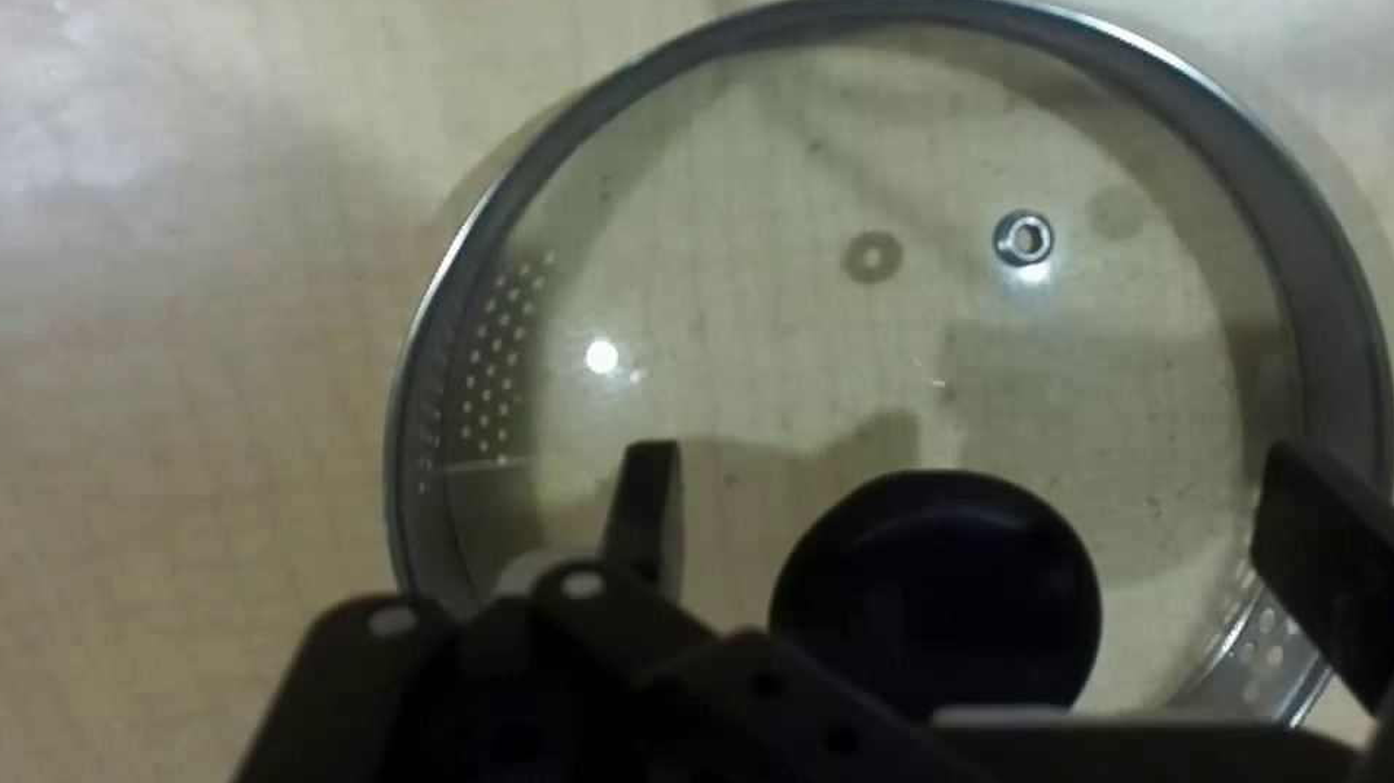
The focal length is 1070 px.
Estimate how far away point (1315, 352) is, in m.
0.240
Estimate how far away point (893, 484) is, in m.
0.168
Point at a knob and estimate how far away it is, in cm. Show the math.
Location: (938, 582)
Opposite edges: (822, 516), (1089, 676)
Size in pixels = √((1089 − 822)² + (676 − 516)²) = 311 px
Real size ≈ 5.0 cm
Depth = focal length × real size ÷ size in pixels = 1070 × 5.0 ÷ 311 = 17.2 cm
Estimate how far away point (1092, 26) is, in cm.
20.3
